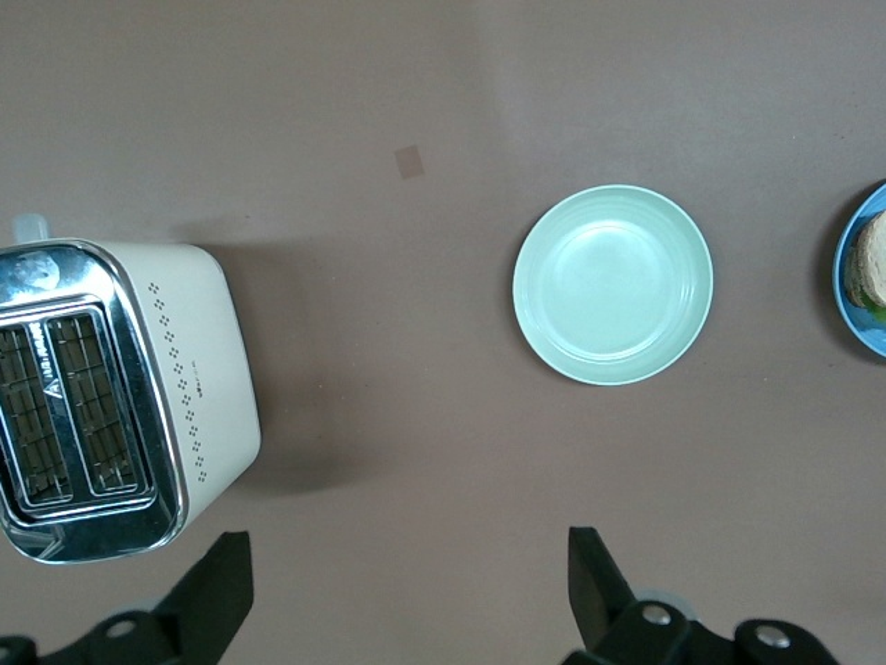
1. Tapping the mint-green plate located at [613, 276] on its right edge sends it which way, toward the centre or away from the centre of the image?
toward the centre
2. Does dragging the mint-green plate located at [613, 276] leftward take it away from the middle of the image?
no
